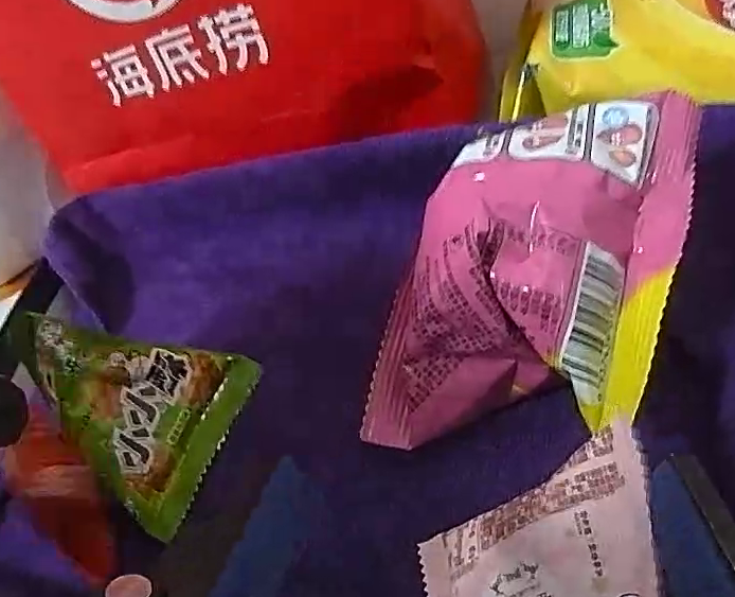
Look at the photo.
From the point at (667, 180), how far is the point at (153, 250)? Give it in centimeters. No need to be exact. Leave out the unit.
24
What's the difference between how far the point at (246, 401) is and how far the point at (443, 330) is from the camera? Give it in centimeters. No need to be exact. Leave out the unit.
6
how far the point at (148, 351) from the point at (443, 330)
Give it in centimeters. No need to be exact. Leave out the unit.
11
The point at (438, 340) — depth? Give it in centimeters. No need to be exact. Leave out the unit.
18
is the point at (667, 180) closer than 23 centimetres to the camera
Yes
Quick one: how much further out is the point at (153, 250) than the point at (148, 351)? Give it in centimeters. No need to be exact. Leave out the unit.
9
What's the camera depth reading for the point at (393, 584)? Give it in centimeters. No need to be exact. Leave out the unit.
17
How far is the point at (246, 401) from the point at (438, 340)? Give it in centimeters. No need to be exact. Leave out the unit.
9
